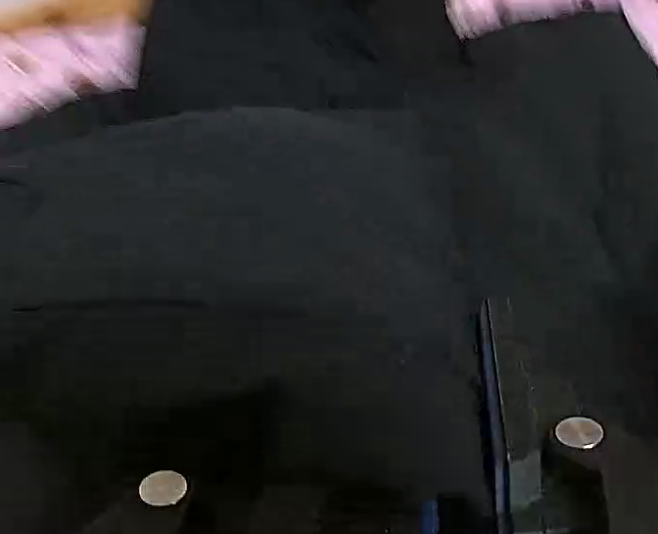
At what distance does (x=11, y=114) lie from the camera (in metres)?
0.38

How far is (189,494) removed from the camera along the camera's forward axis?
77 millimetres

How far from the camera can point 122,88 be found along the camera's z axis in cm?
38.1

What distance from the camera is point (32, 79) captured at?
40.7 centimetres

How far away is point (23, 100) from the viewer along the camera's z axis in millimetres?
393

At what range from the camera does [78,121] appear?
35.7 cm
